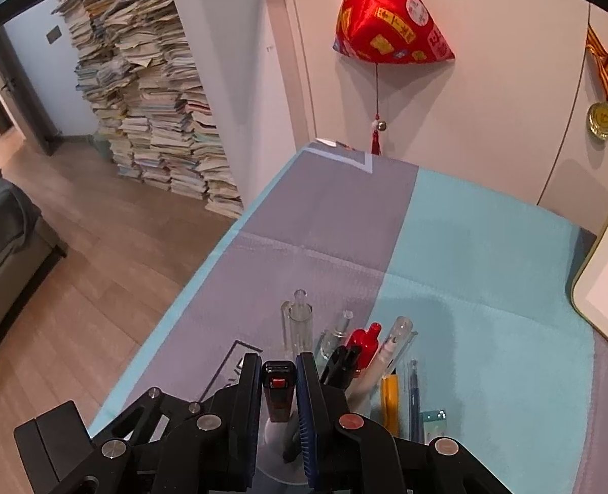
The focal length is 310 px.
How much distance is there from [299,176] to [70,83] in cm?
226.1

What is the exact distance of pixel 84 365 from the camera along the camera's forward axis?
0.79 metres

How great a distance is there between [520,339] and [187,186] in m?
1.24

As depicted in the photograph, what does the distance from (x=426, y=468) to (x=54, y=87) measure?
2909 mm

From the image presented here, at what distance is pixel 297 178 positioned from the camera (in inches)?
15.83

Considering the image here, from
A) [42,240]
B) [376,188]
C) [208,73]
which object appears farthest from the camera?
[42,240]

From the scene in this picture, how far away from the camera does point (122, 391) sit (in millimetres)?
236

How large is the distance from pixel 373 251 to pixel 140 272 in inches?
38.11

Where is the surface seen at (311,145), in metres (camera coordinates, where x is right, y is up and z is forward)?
(0.012, 0.153, 0.455)

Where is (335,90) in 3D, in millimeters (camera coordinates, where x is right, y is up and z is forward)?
(71, 326, 589)

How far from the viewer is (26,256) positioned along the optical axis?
917 millimetres

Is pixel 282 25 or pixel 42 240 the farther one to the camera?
pixel 42 240

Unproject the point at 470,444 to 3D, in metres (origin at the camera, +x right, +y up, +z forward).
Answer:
(0.136, -0.148, 0.183)

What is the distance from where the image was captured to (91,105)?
1.09 m

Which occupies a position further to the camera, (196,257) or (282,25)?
(196,257)

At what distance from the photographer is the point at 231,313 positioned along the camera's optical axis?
0.926ft

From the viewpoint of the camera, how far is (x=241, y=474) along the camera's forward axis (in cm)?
5.9

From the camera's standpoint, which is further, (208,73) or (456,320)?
(208,73)

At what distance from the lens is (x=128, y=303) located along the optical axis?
935 millimetres

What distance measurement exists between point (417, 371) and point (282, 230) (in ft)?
0.67

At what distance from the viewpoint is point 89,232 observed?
122.4cm

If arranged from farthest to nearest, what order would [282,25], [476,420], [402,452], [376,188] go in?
[282,25], [376,188], [476,420], [402,452]

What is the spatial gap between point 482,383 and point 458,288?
94mm
